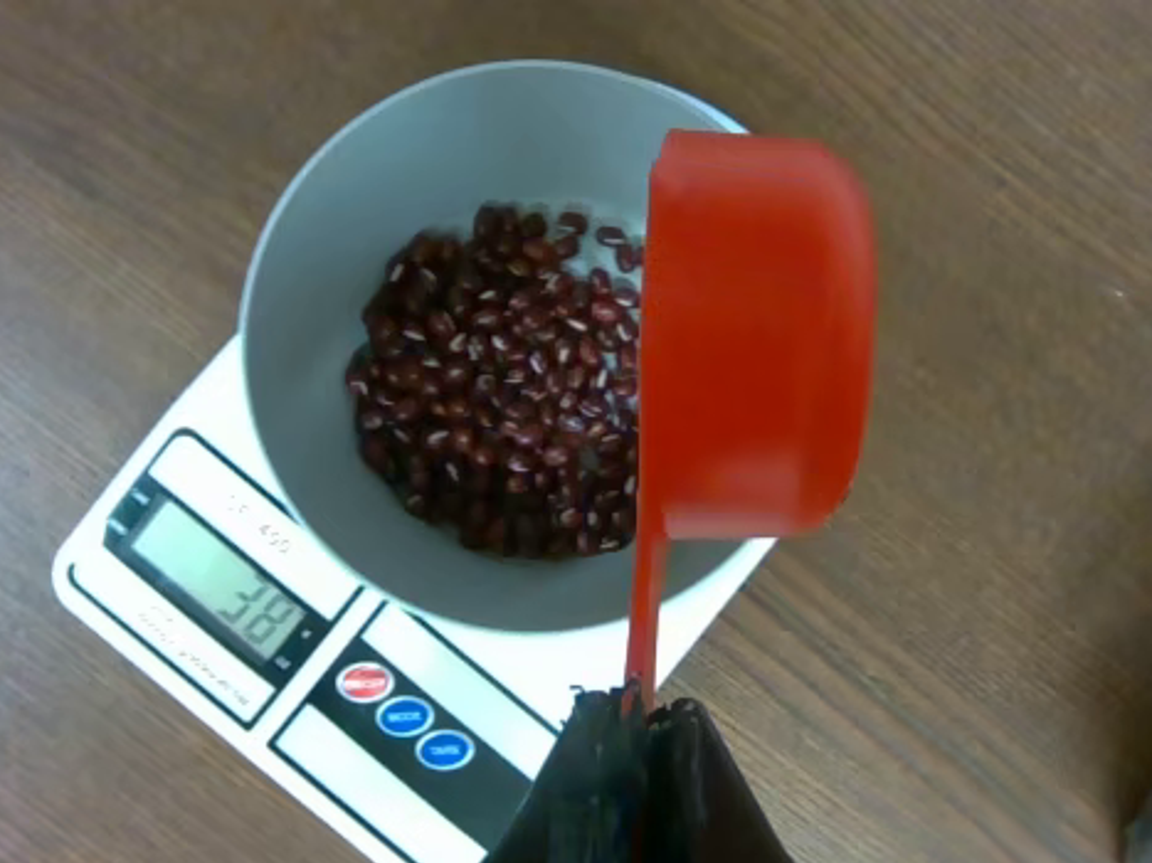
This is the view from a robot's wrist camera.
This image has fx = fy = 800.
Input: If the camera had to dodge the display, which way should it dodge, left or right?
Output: right
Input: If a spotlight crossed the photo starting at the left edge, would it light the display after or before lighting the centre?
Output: before
